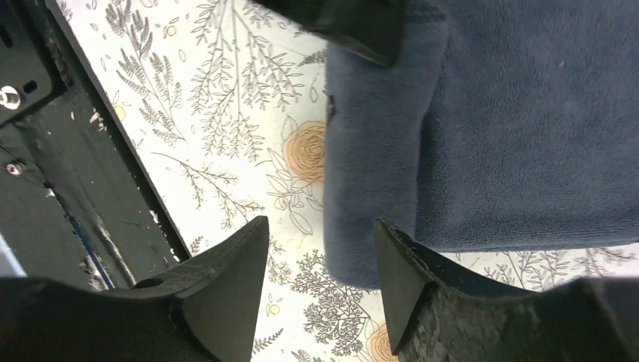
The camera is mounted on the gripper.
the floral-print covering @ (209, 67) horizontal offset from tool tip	left 7.2 cm
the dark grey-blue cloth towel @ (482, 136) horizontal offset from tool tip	right 9.3 cm
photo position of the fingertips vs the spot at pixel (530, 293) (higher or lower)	higher
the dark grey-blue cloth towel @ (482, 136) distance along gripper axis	6.0 cm
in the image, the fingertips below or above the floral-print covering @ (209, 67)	below
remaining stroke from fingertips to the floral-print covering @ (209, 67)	11.0 cm
